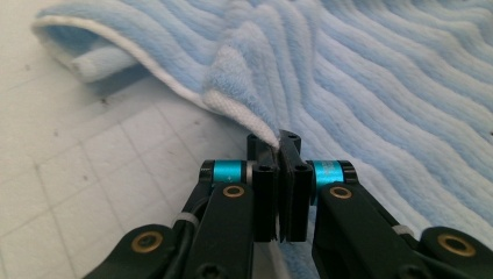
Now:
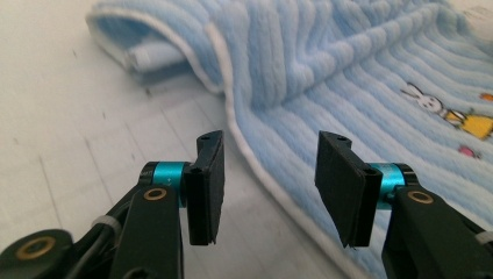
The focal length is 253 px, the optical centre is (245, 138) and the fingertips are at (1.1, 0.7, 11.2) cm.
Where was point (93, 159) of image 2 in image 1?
[42, 185]
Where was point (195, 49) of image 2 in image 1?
[148, 49]
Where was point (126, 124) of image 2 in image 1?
[79, 142]
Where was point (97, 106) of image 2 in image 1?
[49, 124]
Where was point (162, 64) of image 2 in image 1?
[110, 70]
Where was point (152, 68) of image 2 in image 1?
[99, 74]
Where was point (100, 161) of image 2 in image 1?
[50, 186]
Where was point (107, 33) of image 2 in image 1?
[61, 42]
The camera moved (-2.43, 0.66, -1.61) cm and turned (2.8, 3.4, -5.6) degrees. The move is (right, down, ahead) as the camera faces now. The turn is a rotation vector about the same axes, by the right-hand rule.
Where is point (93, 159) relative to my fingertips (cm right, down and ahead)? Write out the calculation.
Match in image 1: (42, 185)
Lens distortion: small
Corrected for the turn = (42, 185) rotated by (-2.8, -3.4, 5.6) degrees = (10, 179)
Shift in x = 10 - 93 = -83 px
Pixels from centre = 10 - 245 = -235 px
Depth = (focal length * move right - pixels from centre * move ahead) / shift = (253 * (-2.43) - (-235) * (-1.61)) / (-83) = (-614.79 - 378.35) / (-83) = -993.14 / (-83) = 12.0 cm
Right of the camera = (x - centre x) * depth / focal length = (93 - 245) * 12.0 / 253 = -7.2 cm
Down from the camera = (y - centre y) * depth / focal length = (159 - 138) * 12.0 / 253 = 1.0 cm
From the fingertips = (right, down, depth) - fingertips = (-7.2, 1.0, 12.0) - (1.1, 0.7, 11.2) = (-8.3, 0.3, 0.8) cm
Between the fingers? no
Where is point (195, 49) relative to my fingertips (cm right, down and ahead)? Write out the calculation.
Match in image 1: (148, 49)
Lens distortion: small
Corrected for the turn = (148, 49) rotated by (-2.8, -3.4, 5.6) degrees = (141, 51)
Shift in x = 141 - 195 = -54 px
Pixels from centre = 141 - 245 = -104 px
Depth = (focal length * move right - pixels from centre * move ahead) / shift = (253 * (-2.43) - (-104) * (-1.61)) / (-54) = (-614.79 - 167.44) / (-54) = -782.23 / (-54) = 14.5 cm
Right of the camera = (x - centre x) * depth / focal length = (195 - 245) * 14.5 / 253 = -2.9 cm
Down from the camera = (y - centre y) * depth / focal length = (49 - 138) * 14.5 / 253 = -5.1 cm
From the fingertips = (right, down, depth) - fingertips = (-2.9, -5.1, 14.5) - (1.1, 0.7, 11.2) = (-4.0, -5.8, 3.3) cm
Between the fingers? no
